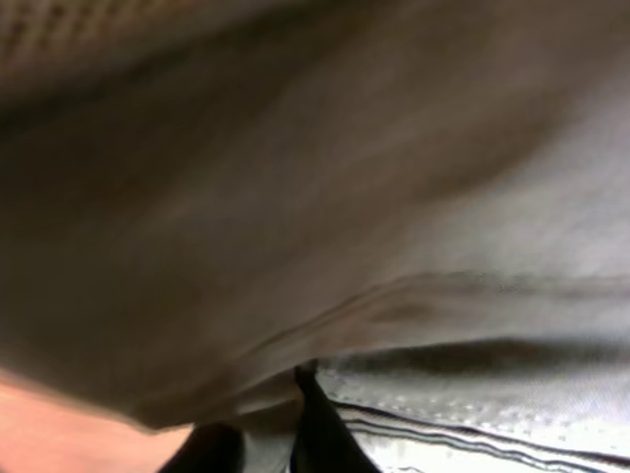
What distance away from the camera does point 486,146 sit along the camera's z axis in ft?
0.235

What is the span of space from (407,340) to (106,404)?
0.319ft

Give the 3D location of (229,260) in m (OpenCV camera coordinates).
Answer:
(-0.018, 0.005, 0.089)

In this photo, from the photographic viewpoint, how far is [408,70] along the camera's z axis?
64 millimetres

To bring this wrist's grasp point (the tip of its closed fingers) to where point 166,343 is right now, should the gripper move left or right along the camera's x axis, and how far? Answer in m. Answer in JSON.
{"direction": "left", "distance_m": 0.028}

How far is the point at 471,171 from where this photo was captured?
75 millimetres

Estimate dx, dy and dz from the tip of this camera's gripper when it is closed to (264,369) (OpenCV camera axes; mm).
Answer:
(-3, 1, 15)

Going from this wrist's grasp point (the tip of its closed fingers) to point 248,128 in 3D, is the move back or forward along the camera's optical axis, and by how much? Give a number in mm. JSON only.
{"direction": "back", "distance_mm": 24}

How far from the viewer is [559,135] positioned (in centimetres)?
6.9

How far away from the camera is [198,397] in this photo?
0.120 metres

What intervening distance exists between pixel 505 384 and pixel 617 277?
0.117 feet

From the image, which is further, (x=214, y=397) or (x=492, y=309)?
(x=214, y=397)

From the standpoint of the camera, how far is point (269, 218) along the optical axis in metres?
0.082

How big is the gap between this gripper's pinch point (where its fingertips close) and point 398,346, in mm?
31

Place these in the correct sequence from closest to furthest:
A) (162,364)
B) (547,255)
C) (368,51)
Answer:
1. (368,51)
2. (547,255)
3. (162,364)

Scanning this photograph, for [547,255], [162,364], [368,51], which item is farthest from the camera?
[162,364]

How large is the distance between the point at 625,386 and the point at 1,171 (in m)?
0.140

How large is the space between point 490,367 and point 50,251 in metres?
0.103

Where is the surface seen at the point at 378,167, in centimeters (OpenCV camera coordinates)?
(1.1, -1.2, 7.5)

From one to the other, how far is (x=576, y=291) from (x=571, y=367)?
0.073ft

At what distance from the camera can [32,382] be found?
128 millimetres

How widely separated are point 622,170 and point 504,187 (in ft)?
0.056

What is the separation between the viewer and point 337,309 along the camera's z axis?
0.097 metres

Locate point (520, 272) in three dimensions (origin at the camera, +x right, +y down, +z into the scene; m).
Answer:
(0.040, 0.007, 0.087)

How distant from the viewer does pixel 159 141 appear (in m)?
0.073

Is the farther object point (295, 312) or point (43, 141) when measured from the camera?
point (295, 312)

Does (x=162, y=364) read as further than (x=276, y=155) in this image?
Yes
